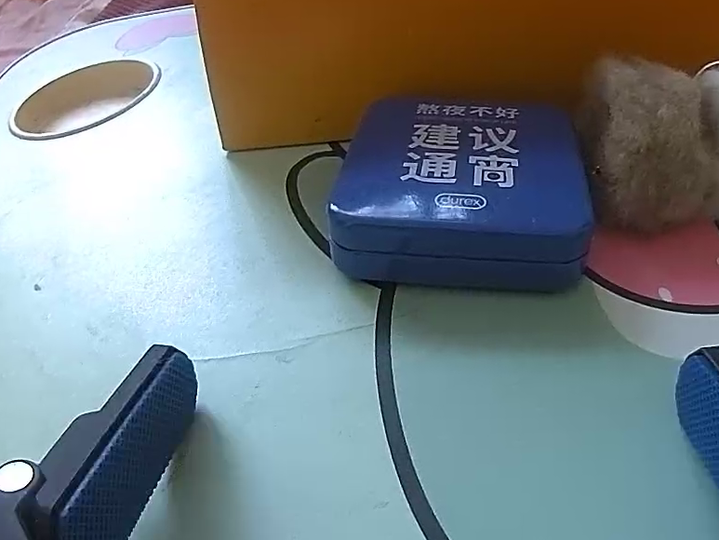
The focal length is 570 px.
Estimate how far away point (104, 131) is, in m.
0.22
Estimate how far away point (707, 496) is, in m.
0.11
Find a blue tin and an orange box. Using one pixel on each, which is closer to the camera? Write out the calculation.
Blue tin: pixel (444, 193), depth ≈ 14.4 cm
Orange box: pixel (320, 17), depth ≈ 17.4 cm
Depths: 14.4 < 17.4
Closer to the camera: blue tin
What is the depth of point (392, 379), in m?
0.13
